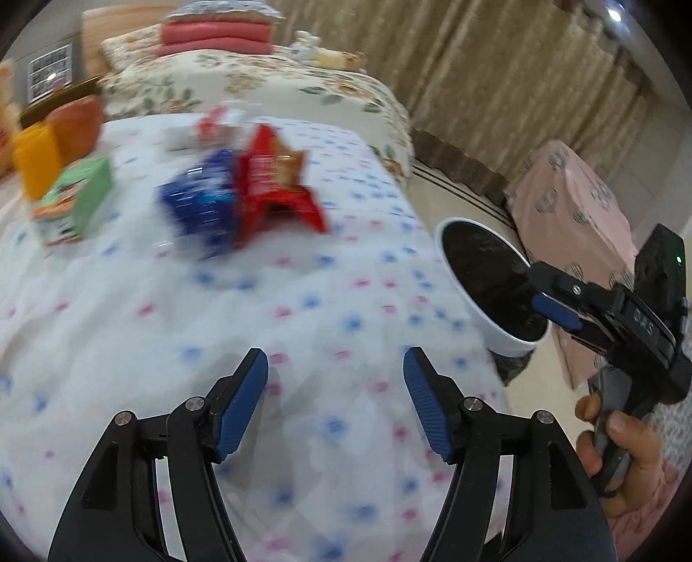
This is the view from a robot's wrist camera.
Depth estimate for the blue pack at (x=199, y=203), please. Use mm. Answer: 125 millimetres.
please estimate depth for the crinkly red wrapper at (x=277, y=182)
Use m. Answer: 0.161 metres.
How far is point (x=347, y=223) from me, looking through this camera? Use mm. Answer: 207 millimetres.
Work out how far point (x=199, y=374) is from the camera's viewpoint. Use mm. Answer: 112 millimetres.
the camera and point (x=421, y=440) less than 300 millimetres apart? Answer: Yes.
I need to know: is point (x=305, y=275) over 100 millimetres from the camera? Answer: Yes.
